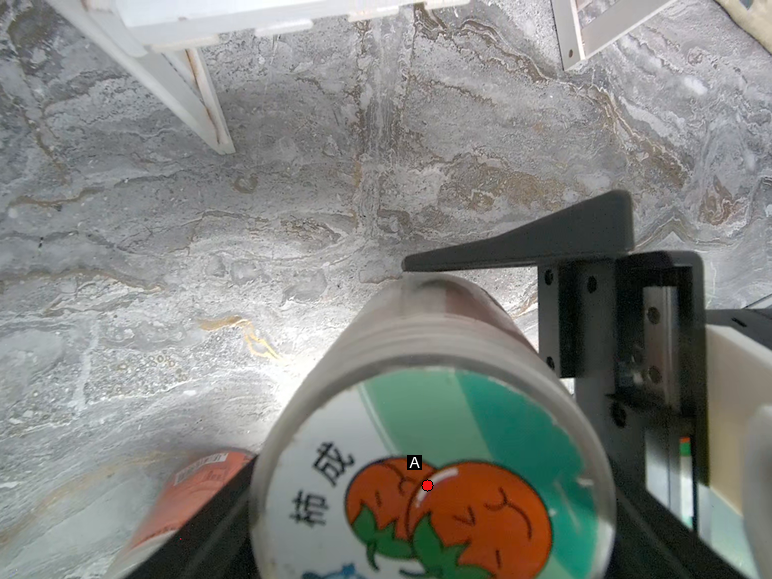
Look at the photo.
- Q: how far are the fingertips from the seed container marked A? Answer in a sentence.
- The distance from the fingertips to the seed container marked A is 38 mm.
